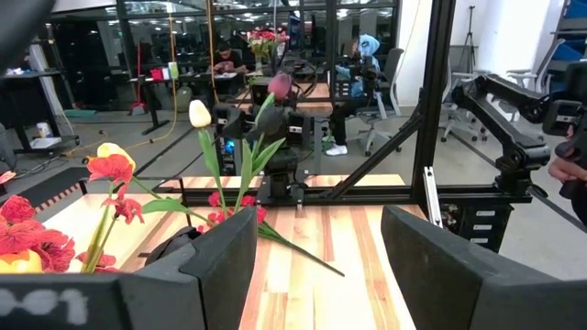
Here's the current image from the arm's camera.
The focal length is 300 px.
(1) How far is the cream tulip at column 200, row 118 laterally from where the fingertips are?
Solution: 169 millimetres left
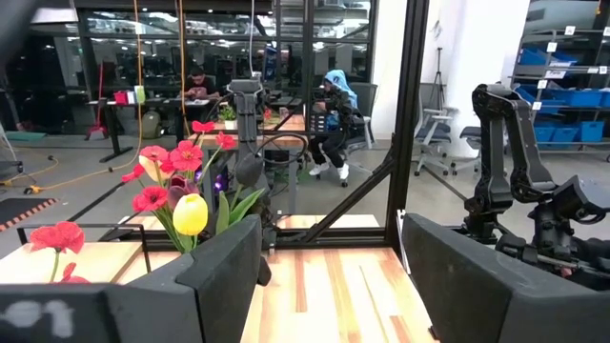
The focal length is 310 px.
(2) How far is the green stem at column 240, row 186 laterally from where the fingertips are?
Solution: 128 millimetres left
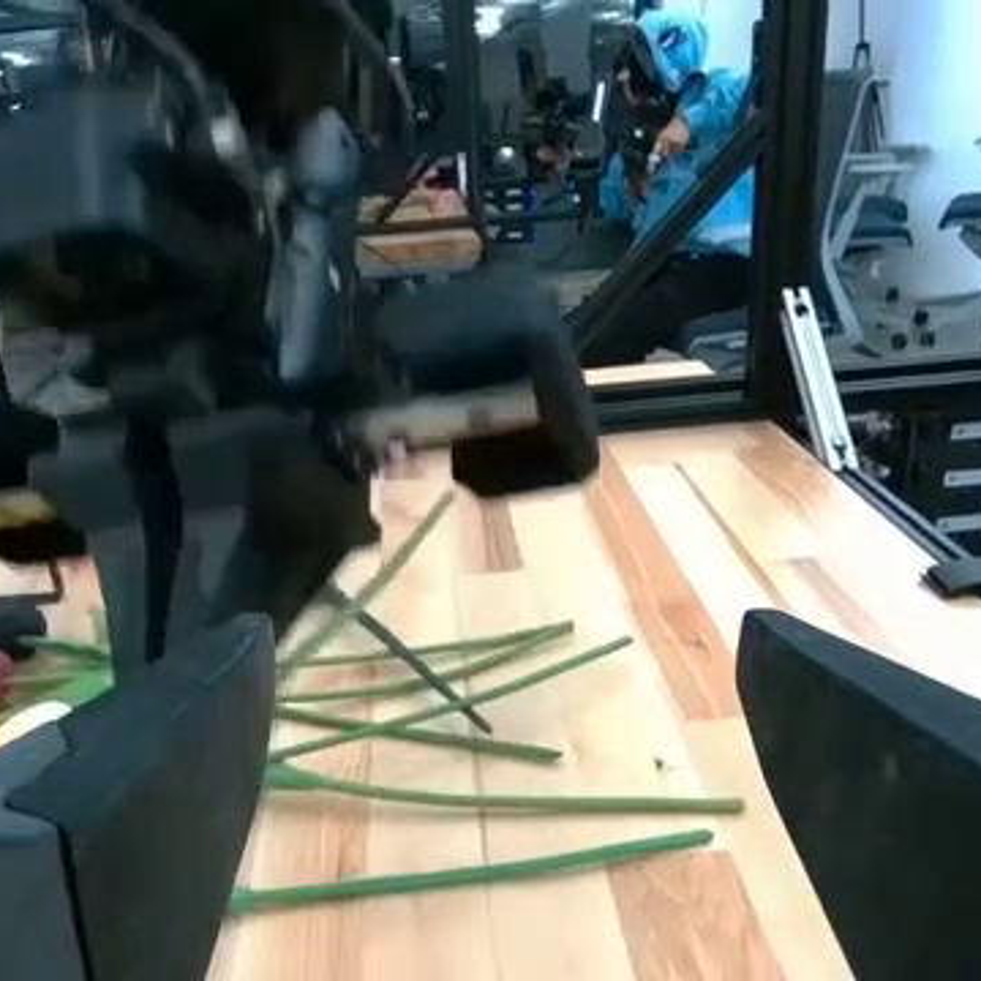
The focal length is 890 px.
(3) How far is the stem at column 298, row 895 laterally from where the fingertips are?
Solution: 60 millimetres left
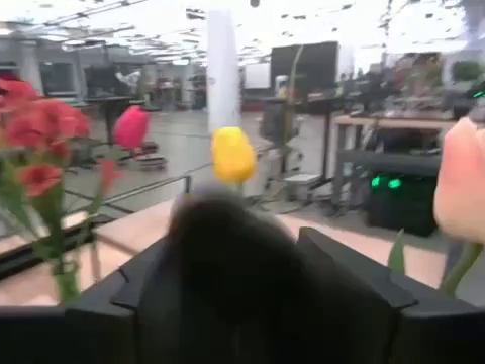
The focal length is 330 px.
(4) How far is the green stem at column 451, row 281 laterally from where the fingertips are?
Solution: 91 millimetres right
